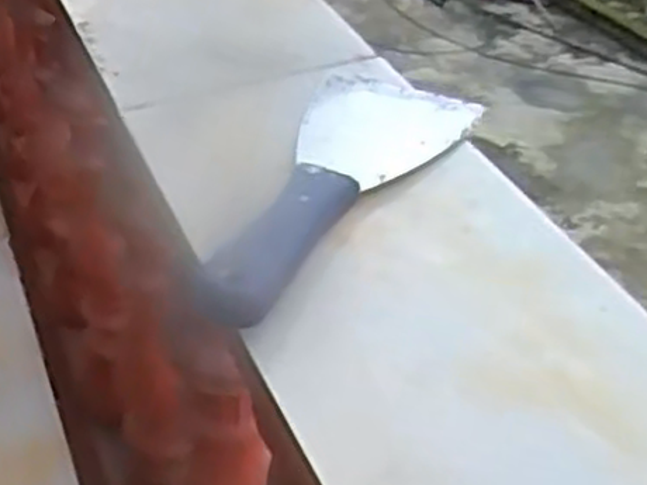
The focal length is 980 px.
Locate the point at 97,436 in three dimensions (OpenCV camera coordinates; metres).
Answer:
(-0.293, 0.252, 1.262)

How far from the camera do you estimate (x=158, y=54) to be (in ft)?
1.978

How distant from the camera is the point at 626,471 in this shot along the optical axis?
0.379 meters

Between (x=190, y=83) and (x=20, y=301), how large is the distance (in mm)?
1074

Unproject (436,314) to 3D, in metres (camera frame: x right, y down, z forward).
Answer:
(0.048, 0.030, 0.435)

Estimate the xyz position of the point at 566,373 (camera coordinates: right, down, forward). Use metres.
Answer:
(0.096, 0.052, 0.419)

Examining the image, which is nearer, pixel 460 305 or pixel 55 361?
pixel 460 305

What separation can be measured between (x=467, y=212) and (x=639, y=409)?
13.0cm

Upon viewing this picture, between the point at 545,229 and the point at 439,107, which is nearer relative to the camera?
the point at 545,229

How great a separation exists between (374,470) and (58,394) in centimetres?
108.1

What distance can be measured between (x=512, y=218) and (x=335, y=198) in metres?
0.085

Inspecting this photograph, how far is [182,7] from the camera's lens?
0.648 metres

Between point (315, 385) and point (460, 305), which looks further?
point (460, 305)

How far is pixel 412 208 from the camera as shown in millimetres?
493

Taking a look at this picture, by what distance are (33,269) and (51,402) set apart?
0.911ft

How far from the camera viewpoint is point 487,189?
50.9 cm

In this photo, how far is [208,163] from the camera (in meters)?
0.539

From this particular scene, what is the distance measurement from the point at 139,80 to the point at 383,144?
16.2 centimetres

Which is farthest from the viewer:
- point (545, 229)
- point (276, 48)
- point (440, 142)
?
point (276, 48)

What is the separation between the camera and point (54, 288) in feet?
4.929

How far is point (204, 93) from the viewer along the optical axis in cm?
57.9

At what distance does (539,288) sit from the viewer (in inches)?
17.80

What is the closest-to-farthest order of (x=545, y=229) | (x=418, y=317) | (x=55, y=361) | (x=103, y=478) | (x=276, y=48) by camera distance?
(x=418, y=317), (x=545, y=229), (x=276, y=48), (x=103, y=478), (x=55, y=361)
